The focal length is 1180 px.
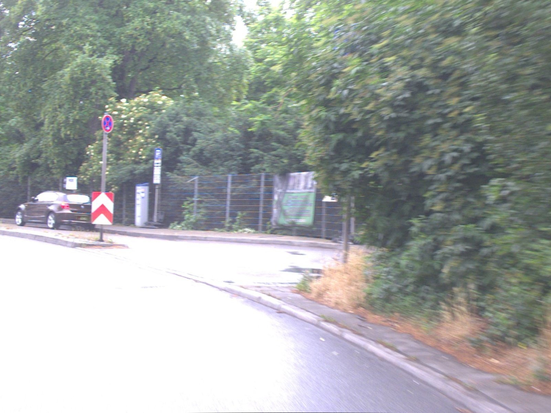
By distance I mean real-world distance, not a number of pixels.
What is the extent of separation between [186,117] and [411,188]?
112ft

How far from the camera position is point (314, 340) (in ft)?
38.2

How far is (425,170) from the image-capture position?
11701 millimetres

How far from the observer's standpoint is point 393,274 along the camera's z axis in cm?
1319

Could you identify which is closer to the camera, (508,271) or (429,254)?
(508,271)

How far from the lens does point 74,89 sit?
48.4m

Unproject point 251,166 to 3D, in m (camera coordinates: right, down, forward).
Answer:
(-0.81, -1.36, 40.53)

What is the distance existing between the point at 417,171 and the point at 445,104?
74 centimetres

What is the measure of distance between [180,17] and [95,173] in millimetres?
7414

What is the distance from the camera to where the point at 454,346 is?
10.4m

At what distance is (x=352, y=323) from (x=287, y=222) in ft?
78.2

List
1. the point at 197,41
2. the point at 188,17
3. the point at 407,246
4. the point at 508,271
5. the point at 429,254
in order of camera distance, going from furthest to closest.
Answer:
the point at 197,41 → the point at 188,17 → the point at 407,246 → the point at 429,254 → the point at 508,271

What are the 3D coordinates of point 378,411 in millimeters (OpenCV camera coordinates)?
(704, 1386, 8045)

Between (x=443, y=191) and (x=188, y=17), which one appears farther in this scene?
(x=188, y=17)

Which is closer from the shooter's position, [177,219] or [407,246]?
[407,246]

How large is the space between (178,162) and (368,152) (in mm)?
32834

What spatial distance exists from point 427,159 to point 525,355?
3.30m

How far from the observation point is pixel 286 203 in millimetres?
36394

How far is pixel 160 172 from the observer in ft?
147

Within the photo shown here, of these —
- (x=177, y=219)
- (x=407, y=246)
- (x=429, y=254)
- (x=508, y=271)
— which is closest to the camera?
(x=508, y=271)

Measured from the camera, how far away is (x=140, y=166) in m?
44.6

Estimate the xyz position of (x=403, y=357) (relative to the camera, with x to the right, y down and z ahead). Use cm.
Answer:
(109, 128, 1010)

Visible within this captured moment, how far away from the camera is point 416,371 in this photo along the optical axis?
30.9 ft
